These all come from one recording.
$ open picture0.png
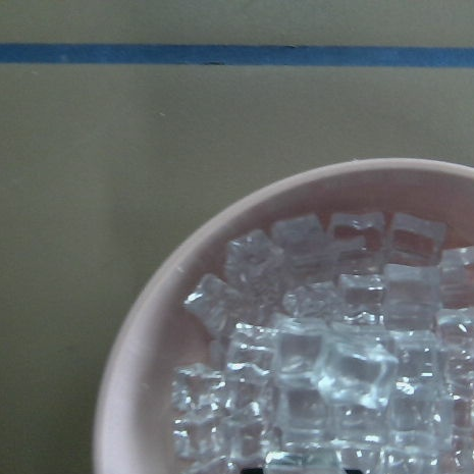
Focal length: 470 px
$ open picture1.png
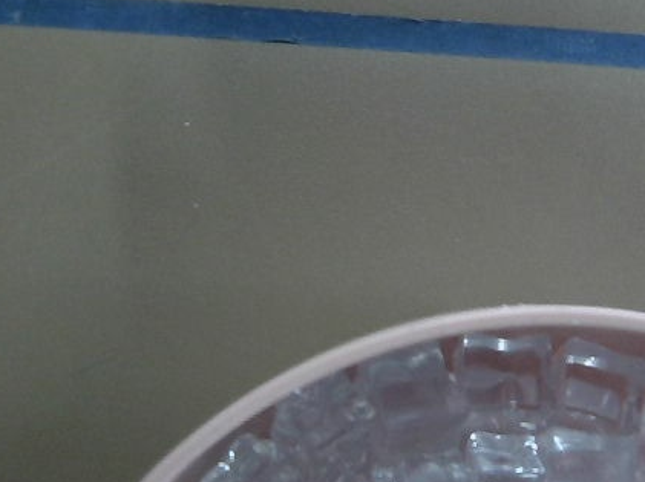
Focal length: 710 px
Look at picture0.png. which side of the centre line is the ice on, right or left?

Right

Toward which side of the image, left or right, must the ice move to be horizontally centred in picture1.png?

Left

